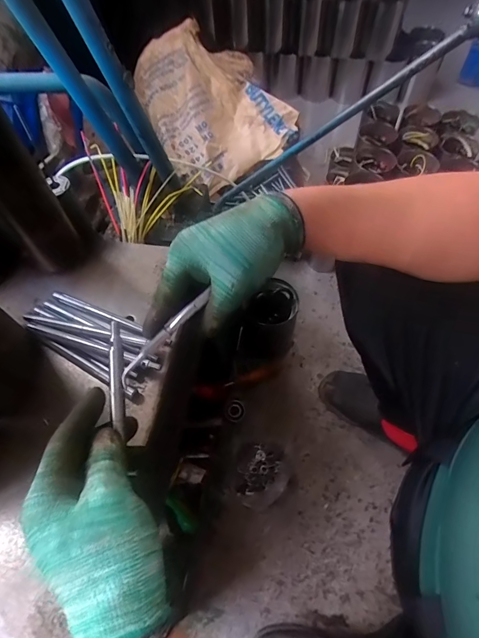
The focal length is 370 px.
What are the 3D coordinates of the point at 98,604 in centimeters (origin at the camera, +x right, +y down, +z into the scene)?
(-7.8, 15.8, 21.0)

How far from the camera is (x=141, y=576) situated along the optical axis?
221 mm

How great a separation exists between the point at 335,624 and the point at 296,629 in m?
0.07

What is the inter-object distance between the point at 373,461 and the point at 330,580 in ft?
0.76

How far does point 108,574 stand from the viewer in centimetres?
21.5

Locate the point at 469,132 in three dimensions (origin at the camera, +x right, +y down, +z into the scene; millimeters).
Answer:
(556, -452, 896)

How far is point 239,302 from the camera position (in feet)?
1.02

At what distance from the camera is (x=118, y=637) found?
20.5cm

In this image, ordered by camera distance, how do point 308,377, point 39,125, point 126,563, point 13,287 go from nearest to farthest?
1. point 126,563
2. point 13,287
3. point 39,125
4. point 308,377

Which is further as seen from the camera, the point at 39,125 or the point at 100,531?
the point at 39,125

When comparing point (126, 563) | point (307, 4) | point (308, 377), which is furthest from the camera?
point (307, 4)

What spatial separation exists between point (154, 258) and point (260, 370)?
16.54 inches

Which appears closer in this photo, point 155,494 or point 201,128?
point 155,494

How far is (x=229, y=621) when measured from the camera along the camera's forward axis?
0.65 metres

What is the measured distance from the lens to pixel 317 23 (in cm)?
126.4

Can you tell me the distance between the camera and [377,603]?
2.141ft

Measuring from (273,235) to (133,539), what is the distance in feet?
0.77

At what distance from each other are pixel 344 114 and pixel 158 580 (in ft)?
1.52

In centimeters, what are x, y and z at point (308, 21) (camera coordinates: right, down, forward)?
(23.7, -102.3, 127.0)

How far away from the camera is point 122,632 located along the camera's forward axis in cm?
20.6

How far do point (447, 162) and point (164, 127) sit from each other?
0.71m

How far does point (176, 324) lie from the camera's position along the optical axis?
31.2 centimetres

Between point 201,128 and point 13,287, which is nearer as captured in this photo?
point 13,287
